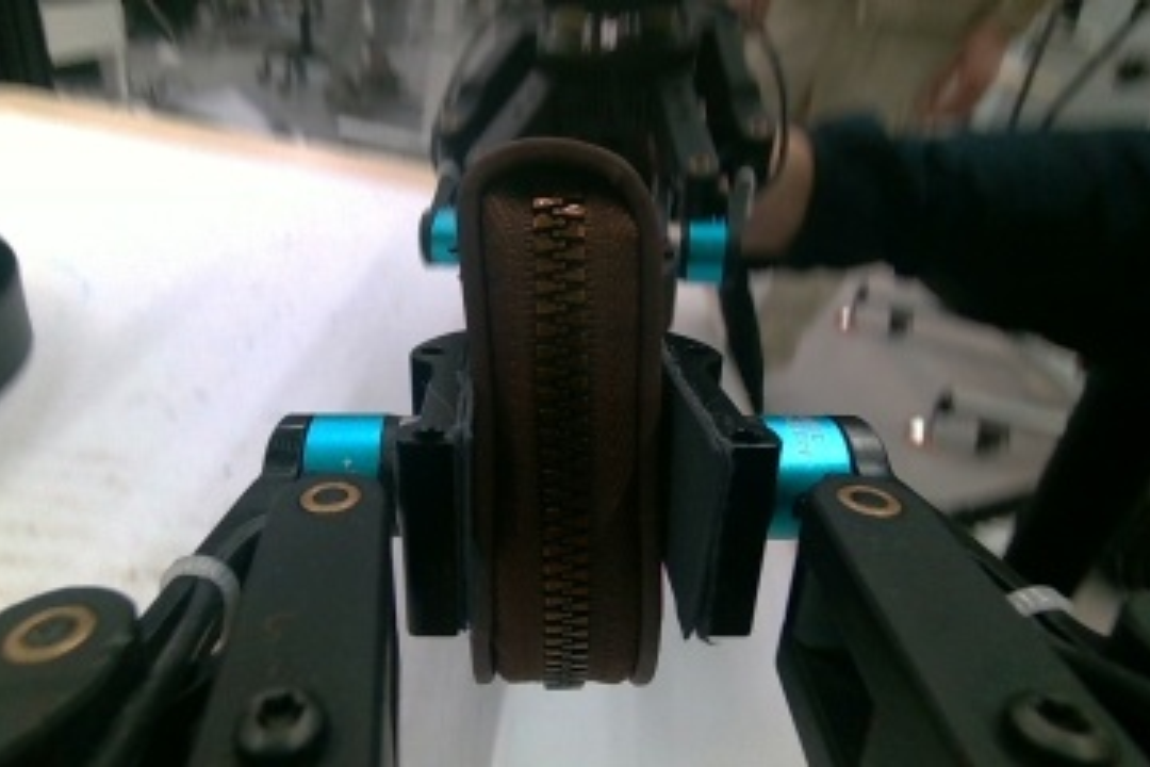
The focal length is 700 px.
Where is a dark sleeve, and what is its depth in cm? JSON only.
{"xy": [1023, 218], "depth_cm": 32.2}
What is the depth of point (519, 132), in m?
0.202
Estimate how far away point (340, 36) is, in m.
2.946
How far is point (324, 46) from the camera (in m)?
3.136
